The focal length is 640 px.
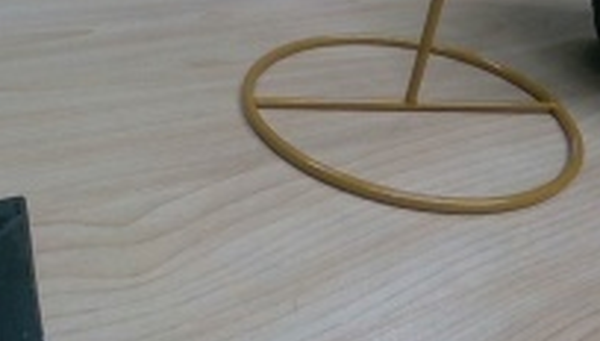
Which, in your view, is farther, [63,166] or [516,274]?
[63,166]

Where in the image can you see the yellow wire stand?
(416, 116)

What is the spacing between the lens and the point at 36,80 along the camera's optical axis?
0.964 feet

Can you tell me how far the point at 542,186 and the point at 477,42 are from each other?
0.160 meters

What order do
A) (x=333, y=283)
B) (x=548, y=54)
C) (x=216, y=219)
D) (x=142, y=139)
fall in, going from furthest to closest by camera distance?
(x=548, y=54), (x=142, y=139), (x=216, y=219), (x=333, y=283)

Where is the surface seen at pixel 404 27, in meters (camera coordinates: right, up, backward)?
(0.064, 0.088, -0.401)

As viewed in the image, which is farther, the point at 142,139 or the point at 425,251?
the point at 142,139

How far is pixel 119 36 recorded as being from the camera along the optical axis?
342 millimetres

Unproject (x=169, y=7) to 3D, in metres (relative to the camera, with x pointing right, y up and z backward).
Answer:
(-0.078, 0.097, -0.384)

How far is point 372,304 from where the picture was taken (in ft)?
0.655

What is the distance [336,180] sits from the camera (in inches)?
9.80

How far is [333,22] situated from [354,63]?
0.198 ft

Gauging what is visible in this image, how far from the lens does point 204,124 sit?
0.278 m

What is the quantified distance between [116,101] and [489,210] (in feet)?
0.545

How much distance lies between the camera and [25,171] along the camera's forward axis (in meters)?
0.236

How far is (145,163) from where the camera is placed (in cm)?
24.9

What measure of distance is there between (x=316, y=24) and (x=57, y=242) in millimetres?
230

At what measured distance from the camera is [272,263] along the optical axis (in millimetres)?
210
